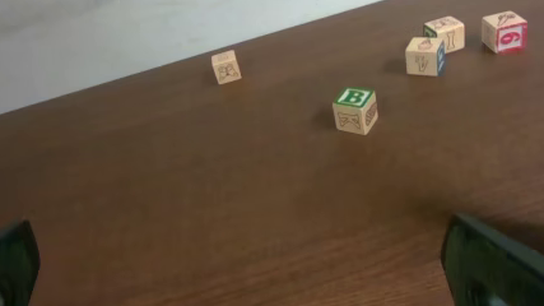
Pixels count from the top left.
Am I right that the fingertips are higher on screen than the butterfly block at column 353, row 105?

No.

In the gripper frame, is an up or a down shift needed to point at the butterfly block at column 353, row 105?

Move down.

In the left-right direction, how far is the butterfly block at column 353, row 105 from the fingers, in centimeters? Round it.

I'd say 10 cm right.

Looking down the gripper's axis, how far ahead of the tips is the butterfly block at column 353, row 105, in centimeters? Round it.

I'd say 26 cm.

